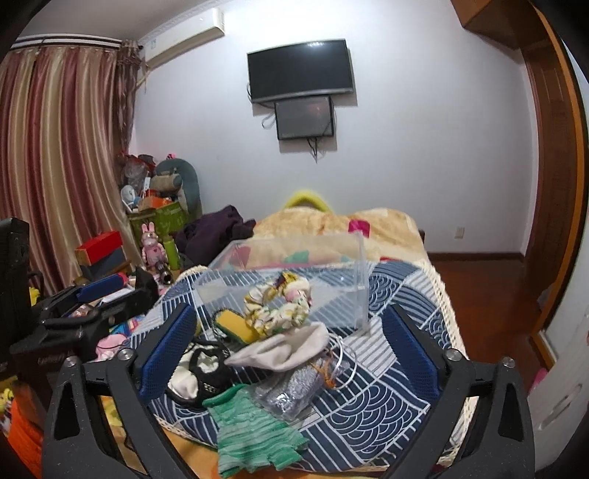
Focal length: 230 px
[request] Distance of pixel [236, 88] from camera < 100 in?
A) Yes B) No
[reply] A)
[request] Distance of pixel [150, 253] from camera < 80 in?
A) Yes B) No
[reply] A)
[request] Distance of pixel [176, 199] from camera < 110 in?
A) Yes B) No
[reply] A)
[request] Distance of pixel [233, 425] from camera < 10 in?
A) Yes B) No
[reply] A)
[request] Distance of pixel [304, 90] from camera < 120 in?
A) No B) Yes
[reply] B)
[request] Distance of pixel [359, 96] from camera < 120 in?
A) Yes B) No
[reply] A)
